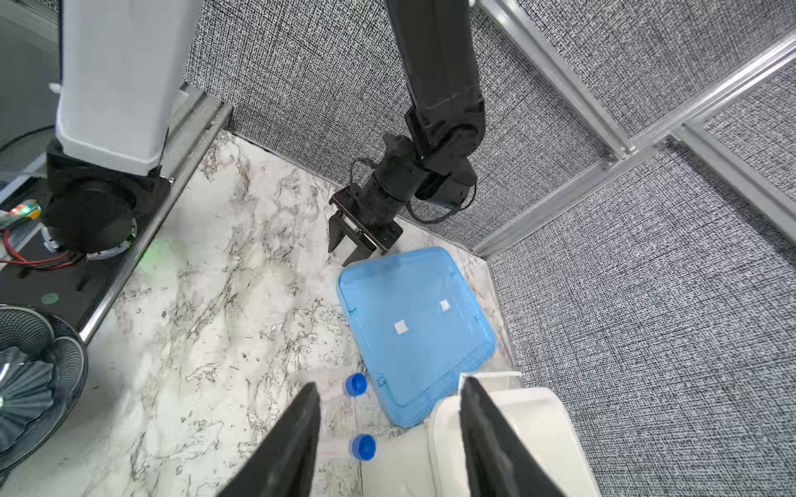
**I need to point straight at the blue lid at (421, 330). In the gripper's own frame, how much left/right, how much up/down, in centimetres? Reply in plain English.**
In the gripper's own frame, pointing the fingers straight at the blue lid at (421, 330) calls for a shift of 6.8 cm right and 28.3 cm down.

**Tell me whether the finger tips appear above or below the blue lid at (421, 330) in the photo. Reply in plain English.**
The finger tips appear below the blue lid at (421, 330) in the photo.

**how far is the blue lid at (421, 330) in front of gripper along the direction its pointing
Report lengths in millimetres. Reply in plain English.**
Measured along the approach axis, the fingertips are short of the blue lid at (421, 330) by 322 mm.

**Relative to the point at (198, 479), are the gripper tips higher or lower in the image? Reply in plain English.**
In the image, the gripper tips appear higher than the point at (198, 479).

